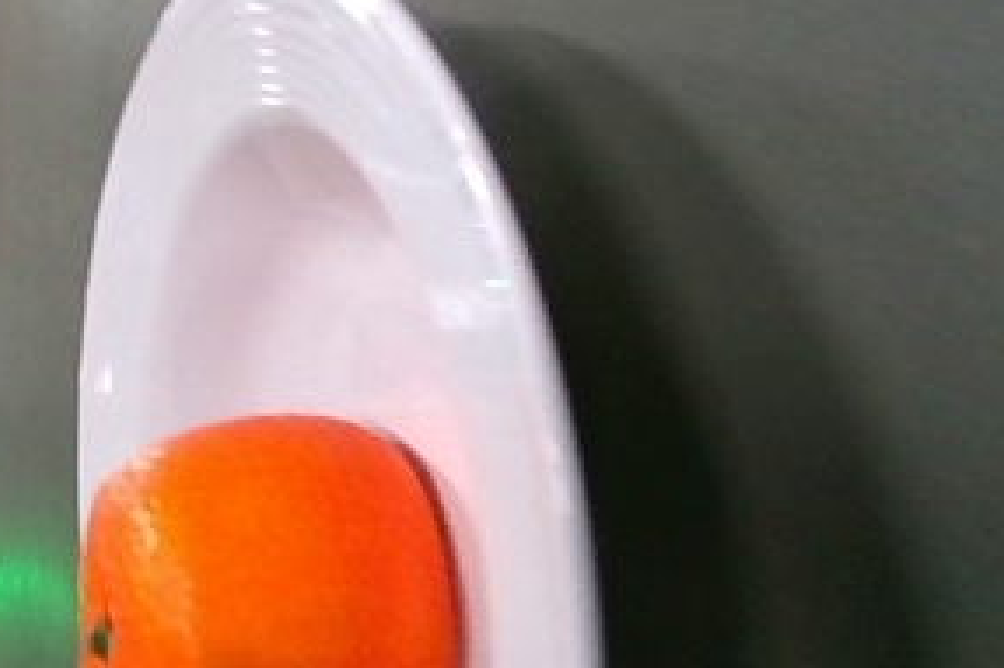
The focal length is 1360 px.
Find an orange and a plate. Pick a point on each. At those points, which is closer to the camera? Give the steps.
Orange: at (271, 624), depth ≈ 21.0 cm
Plate: at (309, 246), depth ≈ 26.4 cm
Comparison: 21.0 < 26.4
Answer: orange
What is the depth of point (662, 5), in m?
0.186
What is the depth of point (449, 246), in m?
0.170
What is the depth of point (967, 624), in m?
0.140
